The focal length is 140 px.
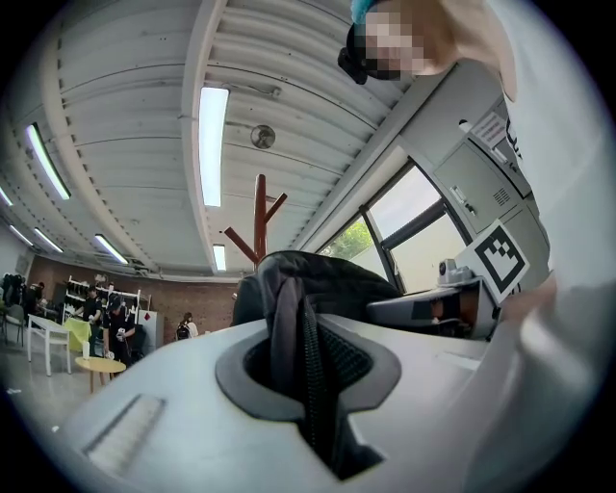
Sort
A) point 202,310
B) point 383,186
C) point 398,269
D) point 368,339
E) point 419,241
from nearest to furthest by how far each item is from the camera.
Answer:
point 368,339
point 419,241
point 398,269
point 383,186
point 202,310

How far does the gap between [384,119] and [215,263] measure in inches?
162.11

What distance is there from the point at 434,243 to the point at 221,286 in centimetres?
475.2

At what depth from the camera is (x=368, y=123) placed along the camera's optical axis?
131.6cm

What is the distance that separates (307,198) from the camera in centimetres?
230.2

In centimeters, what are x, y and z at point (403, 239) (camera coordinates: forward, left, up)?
(157.9, -119.2, 5.6)

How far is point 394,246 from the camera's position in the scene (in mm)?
1701

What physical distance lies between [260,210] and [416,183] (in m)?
1.936

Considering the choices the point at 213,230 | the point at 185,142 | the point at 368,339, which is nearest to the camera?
the point at 368,339

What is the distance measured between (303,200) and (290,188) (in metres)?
0.363

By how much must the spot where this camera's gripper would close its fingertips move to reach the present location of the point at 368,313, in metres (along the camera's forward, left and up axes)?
(0.039, -0.063, -0.026)

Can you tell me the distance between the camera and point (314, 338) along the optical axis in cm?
8.5

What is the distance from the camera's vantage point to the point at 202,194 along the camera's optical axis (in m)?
1.374

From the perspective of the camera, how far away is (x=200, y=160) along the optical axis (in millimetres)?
1046

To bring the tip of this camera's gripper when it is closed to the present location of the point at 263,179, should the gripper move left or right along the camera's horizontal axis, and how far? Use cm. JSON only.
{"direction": "left", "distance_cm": 14.6}

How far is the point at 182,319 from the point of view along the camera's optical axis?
114.98 inches

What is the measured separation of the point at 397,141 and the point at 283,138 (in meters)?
1.288

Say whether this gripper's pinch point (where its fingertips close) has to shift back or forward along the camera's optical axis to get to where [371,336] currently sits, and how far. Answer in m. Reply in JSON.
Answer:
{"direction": "back", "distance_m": 0.039}

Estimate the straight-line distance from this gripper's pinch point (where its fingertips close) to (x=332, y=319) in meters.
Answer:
0.018

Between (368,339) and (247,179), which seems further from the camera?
(247,179)

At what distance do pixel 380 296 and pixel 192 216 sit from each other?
2.792 metres

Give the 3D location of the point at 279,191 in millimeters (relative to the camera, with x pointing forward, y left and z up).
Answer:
(2041, 382, 772)

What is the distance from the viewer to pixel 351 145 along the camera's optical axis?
157.4 centimetres

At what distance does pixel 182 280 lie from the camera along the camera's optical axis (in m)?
3.242

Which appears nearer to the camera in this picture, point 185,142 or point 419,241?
point 185,142

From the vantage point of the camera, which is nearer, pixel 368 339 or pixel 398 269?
pixel 368 339

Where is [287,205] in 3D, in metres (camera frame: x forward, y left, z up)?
(2.366, 0.307, 0.638)
